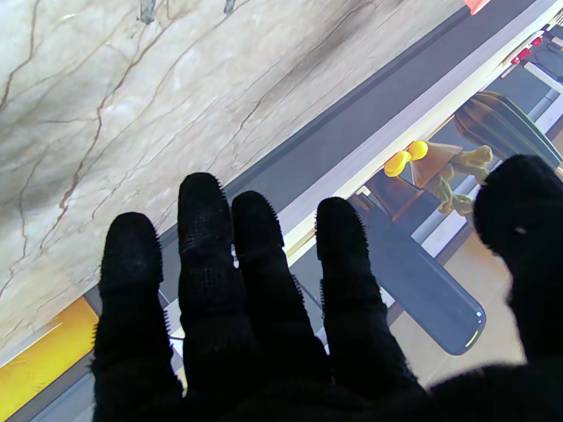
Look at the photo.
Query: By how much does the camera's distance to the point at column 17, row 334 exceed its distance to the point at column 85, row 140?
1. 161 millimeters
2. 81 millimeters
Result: 1.
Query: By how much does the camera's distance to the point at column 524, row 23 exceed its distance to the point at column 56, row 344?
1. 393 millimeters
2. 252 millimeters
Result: 2.
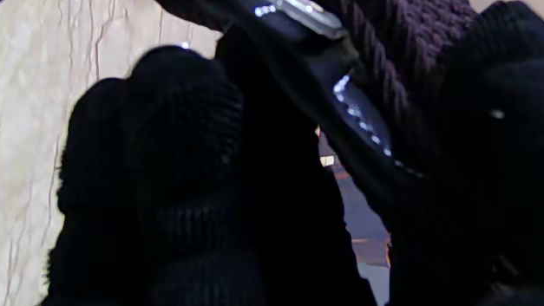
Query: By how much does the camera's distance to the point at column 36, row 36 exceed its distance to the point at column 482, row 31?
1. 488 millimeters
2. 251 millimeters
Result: 2.
